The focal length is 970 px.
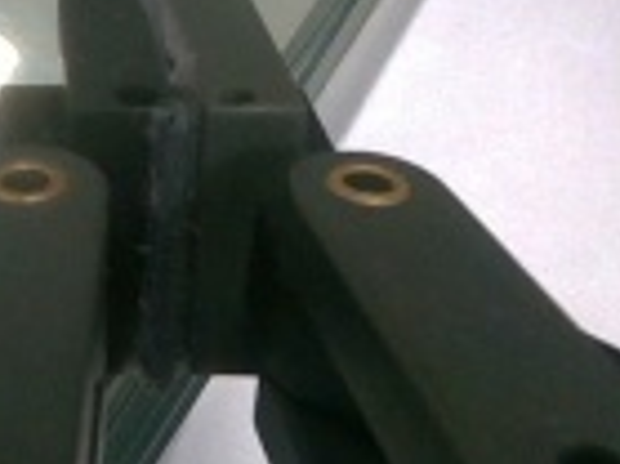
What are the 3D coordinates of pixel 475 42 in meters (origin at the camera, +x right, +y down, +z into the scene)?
(0.026, -0.032, 0.169)

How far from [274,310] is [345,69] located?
0.092m

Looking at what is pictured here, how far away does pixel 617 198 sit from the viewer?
0.552ft

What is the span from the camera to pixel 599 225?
16.6 cm

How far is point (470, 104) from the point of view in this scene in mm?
165

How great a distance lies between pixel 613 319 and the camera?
0.529 ft

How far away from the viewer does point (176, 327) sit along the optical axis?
8.0 centimetres

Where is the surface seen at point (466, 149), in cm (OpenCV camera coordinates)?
(2.4, -1.3, 16.3)

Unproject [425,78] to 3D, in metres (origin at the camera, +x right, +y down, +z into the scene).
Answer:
(0.018, -0.025, 0.164)

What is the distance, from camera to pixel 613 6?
0.594 feet

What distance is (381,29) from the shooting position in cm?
16.5

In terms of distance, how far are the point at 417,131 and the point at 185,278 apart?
89 mm

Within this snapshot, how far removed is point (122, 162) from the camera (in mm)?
72

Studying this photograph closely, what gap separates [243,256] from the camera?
3.06 inches
